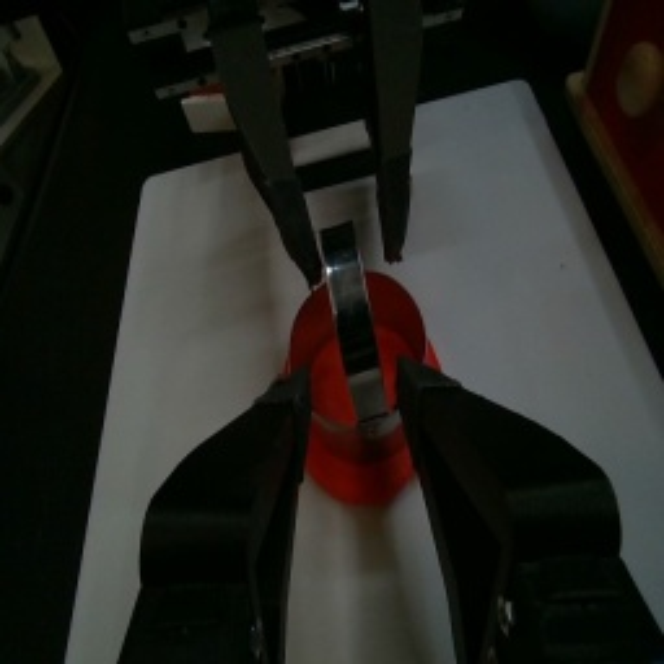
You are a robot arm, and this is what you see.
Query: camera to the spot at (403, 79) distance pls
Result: approx. 15.3 cm
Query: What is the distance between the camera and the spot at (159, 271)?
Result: approx. 25.0 cm
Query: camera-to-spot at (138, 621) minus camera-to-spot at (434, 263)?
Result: approx. -15.5 cm
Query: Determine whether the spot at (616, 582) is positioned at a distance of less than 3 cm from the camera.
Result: no
